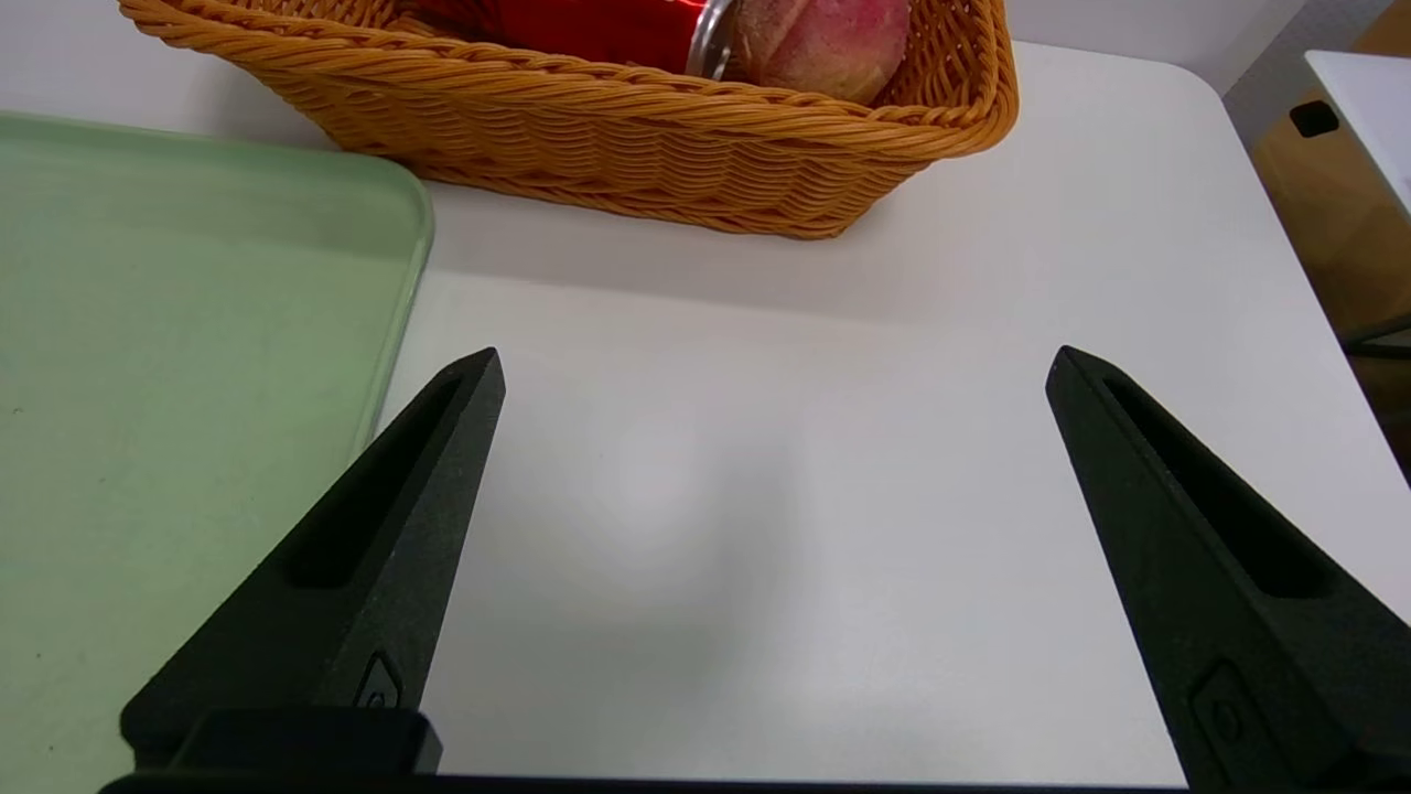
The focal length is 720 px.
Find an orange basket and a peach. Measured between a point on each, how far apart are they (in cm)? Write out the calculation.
Orange basket: at (644, 141), depth ≈ 26.1 cm
Peach: at (816, 45), depth ≈ 28.3 cm
Gap across the image ≈ 8.1 cm
Depth gap = 28.3 - 26.1 = 2.2 cm
Total distance = √(gap across the image² + depth gap²) = √(8.1² + 2.2²) = 8.4 cm
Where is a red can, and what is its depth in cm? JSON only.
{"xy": [668, 34], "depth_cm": 29.8}
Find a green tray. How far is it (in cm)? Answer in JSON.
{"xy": [213, 260], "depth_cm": 27.9}
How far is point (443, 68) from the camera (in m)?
0.222
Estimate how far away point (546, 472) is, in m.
0.252
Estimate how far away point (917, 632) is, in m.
0.239
